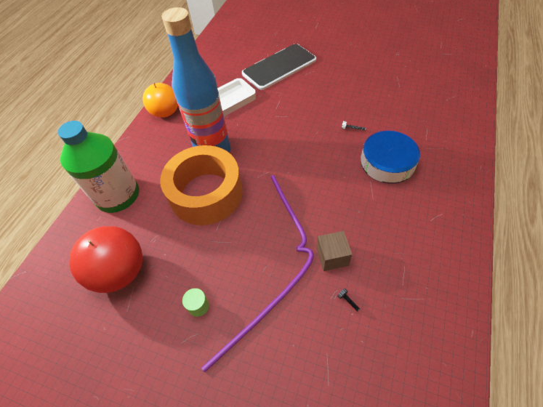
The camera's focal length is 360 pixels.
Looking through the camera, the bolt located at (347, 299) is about 447 mm away.
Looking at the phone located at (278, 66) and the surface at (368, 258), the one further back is the phone located at (278, 66).
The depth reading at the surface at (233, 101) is 669 mm.
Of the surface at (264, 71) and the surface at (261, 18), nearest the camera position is the surface at (264, 71).
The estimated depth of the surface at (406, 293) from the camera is 456 mm.
